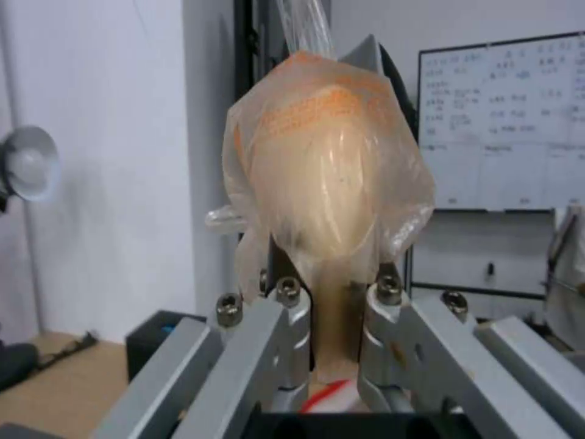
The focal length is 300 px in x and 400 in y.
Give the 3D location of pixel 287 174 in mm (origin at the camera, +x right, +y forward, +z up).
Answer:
(-2, 104, 11)

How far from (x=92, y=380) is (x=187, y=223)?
362mm

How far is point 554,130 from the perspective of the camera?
7.444ft

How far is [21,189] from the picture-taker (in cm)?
61.5

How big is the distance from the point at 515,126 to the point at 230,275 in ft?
8.227

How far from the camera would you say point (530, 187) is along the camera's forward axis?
91.30 inches

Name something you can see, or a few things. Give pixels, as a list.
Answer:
- small clear bag (329, 183)

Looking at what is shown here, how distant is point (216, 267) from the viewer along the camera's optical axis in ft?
2.750

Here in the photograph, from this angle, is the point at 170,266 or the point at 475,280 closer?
the point at 170,266

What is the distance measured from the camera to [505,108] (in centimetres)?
232.8

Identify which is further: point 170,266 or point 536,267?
point 536,267

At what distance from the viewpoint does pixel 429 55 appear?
2.456m

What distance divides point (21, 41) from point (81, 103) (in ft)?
0.697

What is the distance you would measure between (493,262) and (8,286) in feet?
10.221

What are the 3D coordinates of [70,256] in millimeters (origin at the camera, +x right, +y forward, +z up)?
(-640, 836, -82)

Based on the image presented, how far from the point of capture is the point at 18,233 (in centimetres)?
82.2

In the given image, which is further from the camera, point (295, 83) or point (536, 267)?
point (536, 267)

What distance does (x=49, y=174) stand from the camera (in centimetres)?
67.5
